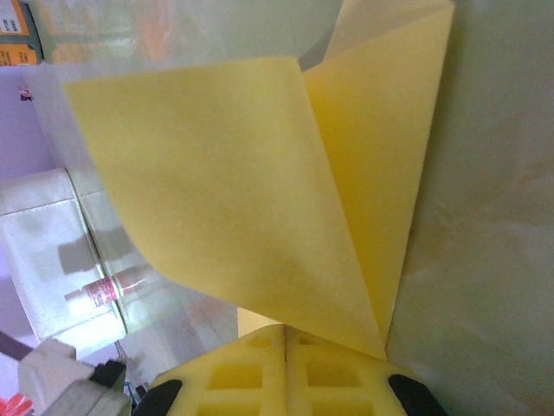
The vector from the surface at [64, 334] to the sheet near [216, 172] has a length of 45.1cm.
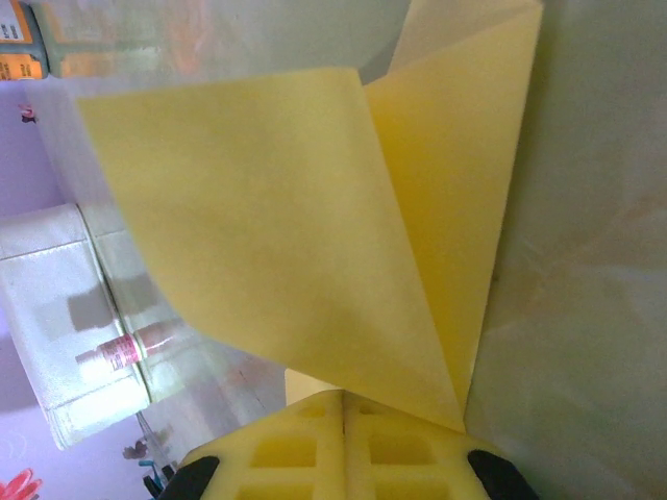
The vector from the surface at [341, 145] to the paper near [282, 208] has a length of 1.6cm.
